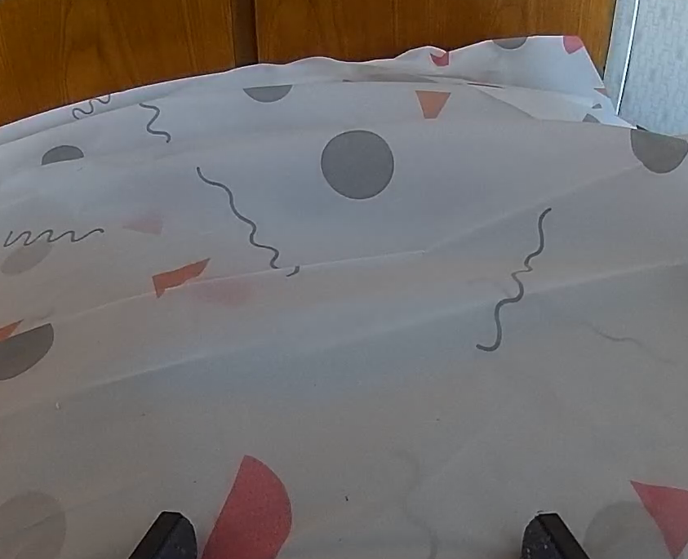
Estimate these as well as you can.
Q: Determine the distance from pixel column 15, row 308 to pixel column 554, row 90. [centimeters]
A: 36.3
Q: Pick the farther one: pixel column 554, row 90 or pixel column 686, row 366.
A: pixel column 554, row 90
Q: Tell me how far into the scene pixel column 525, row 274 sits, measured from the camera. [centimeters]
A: 18.3
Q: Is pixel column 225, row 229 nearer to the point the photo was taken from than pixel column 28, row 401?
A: no
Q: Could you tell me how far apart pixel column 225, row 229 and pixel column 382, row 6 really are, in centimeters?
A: 29.0
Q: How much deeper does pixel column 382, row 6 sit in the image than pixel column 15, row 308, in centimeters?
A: 21.0
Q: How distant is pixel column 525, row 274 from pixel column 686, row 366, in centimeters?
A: 7.0
